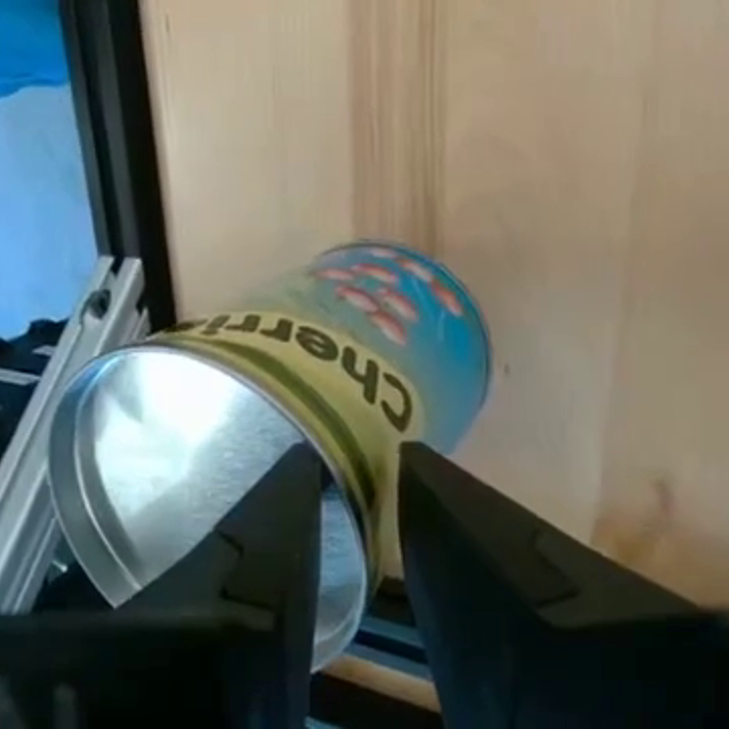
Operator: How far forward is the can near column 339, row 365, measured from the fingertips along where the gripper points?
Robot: roughly 1.2 cm
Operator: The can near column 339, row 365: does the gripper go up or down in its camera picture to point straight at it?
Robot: up
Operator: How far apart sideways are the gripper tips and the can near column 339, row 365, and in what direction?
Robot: 0.5 cm to the left
